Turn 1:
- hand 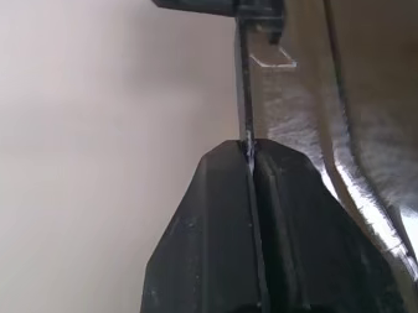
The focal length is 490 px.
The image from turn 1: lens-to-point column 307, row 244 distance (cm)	6.6
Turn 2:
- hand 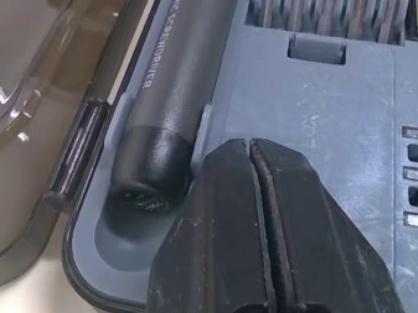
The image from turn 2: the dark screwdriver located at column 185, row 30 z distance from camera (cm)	11.8
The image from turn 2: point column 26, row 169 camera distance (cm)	12.4
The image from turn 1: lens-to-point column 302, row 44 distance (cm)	11.9
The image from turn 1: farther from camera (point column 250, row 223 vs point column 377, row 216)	point column 377, row 216
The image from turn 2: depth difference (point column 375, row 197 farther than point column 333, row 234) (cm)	3.6
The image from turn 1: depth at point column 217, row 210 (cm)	7.1
